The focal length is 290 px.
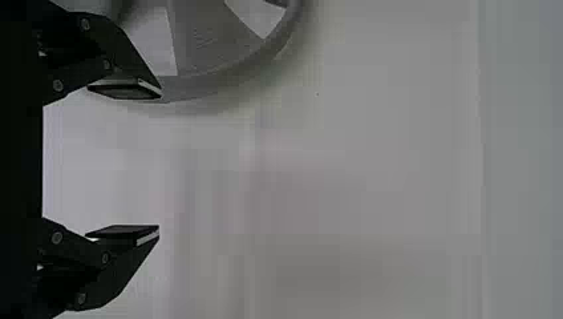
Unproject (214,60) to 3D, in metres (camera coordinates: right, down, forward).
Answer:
(-0.064, -0.095, 0.268)

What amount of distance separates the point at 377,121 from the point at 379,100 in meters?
0.025

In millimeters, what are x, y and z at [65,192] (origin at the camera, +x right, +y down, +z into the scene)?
(-191, 26, 249)

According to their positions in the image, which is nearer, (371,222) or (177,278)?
(177,278)

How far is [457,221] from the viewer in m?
0.335

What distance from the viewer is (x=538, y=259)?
357 millimetres

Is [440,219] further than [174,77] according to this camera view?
Yes

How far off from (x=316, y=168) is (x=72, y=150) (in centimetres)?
22.9

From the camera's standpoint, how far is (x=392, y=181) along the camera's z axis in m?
0.320

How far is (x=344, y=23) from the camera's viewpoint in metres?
0.329

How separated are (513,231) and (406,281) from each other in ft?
0.528

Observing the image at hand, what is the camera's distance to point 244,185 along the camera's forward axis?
0.284 m

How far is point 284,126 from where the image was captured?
0.983 feet

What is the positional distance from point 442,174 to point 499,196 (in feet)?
0.287

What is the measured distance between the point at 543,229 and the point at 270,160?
0.365 meters

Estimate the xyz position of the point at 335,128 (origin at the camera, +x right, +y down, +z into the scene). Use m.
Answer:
(0.057, -0.037, 0.312)

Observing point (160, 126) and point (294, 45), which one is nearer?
point (160, 126)

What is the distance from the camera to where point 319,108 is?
1.018 feet

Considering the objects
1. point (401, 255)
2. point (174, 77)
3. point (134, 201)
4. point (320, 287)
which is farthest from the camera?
point (401, 255)

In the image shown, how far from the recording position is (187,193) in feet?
0.891

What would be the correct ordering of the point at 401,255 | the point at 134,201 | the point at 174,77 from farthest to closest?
1. the point at 401,255
2. the point at 134,201
3. the point at 174,77

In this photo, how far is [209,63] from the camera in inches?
10.53

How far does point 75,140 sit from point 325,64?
25.8cm
